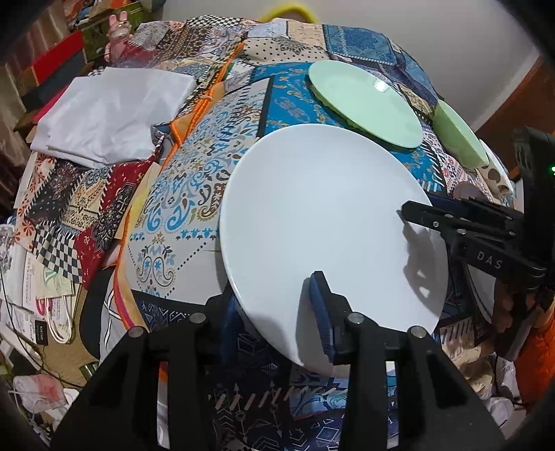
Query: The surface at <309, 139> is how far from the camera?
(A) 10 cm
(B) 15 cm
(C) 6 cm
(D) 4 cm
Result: B
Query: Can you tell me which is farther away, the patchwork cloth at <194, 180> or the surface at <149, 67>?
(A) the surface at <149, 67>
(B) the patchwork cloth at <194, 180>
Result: A
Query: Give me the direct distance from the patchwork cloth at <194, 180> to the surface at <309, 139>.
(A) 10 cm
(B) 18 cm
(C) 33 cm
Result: A
